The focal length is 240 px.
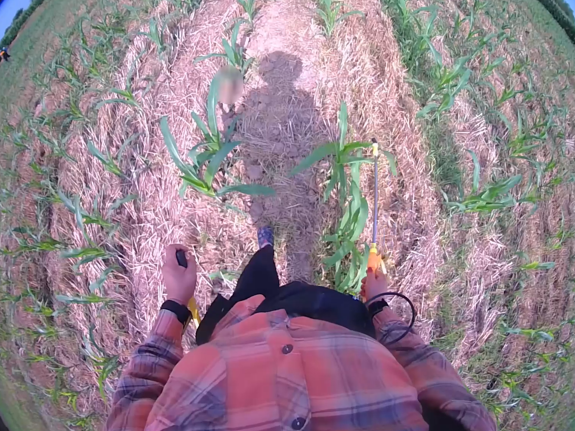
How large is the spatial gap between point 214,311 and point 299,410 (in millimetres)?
481

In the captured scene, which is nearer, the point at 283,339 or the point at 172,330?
the point at 283,339

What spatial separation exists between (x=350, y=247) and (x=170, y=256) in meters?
0.778

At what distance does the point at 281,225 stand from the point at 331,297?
2.891 ft

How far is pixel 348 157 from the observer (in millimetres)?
1069

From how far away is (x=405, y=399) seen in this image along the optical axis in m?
0.153

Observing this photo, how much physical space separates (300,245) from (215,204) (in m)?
0.534

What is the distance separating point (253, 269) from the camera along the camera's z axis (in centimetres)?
84.7

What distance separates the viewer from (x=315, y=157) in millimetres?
1281

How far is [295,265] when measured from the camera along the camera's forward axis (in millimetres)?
1209

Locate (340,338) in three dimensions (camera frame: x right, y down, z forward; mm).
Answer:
(61, 145, 246)

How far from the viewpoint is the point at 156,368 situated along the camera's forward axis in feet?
0.910

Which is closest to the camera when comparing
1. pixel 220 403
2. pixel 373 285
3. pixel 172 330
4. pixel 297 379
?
pixel 220 403

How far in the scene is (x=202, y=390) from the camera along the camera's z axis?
6.37 inches

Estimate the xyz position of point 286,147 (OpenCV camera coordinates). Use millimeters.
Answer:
(-9, -376, 1263)

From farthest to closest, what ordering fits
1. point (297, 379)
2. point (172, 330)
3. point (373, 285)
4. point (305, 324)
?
1. point (373, 285)
2. point (172, 330)
3. point (305, 324)
4. point (297, 379)

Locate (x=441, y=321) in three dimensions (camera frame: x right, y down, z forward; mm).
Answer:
(968, 673, 1150)

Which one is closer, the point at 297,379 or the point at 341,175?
the point at 297,379

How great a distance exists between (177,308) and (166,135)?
29.77 inches

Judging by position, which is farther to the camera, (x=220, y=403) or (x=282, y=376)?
(x=282, y=376)

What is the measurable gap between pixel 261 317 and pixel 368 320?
19.5 centimetres

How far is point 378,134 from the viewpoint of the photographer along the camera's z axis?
4.300 feet

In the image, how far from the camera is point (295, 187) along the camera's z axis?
1.273 m
